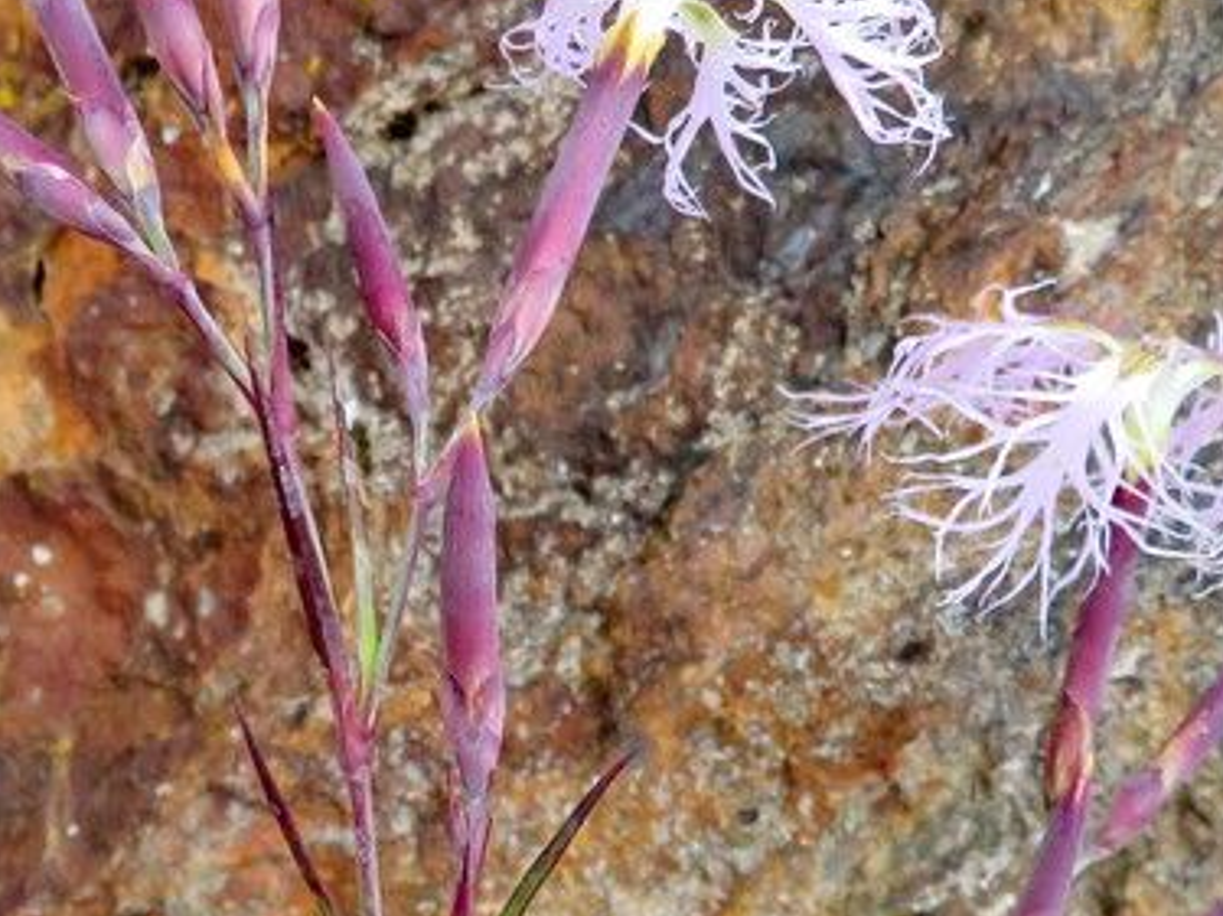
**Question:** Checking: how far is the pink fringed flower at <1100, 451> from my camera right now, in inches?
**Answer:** 8.2 in.

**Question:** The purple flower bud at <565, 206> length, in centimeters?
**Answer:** 2.5 cm.

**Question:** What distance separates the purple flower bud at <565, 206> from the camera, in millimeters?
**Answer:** 196 mm.

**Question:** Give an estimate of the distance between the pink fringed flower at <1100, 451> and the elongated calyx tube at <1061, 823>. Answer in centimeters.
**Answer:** 2.4 cm.

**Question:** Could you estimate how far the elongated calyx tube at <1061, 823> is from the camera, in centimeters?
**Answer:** 20.5 cm.

